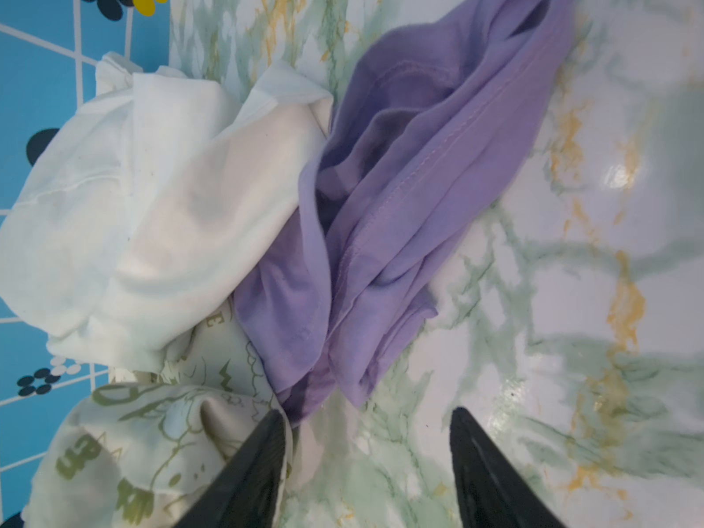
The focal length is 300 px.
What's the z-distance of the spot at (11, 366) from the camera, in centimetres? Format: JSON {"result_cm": 38}
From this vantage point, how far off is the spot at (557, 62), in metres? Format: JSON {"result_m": 0.11}
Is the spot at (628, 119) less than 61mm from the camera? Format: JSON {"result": false}
